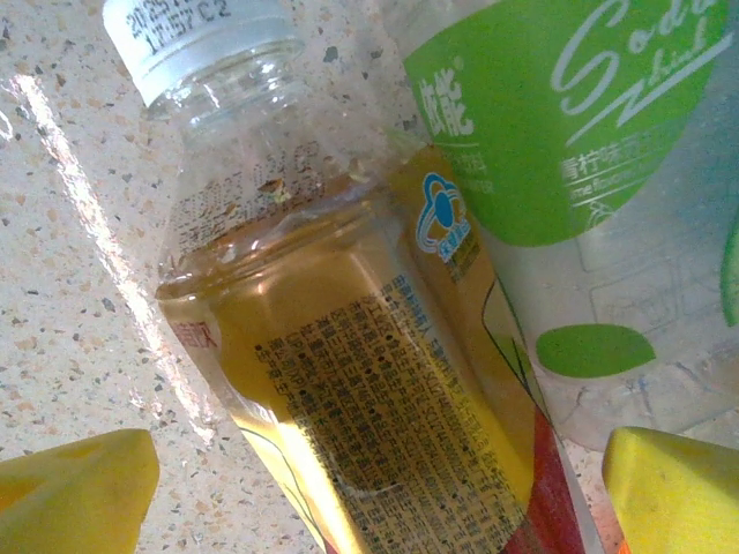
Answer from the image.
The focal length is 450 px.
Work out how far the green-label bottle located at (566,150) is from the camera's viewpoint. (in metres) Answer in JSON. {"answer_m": 0.075}
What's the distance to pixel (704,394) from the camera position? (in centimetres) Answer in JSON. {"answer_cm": 9.6}
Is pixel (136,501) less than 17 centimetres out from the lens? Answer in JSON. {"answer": true}
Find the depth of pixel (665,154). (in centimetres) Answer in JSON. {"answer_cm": 7.5}
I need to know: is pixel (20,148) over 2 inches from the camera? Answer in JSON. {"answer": true}
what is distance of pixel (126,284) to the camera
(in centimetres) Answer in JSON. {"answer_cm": 12.7}
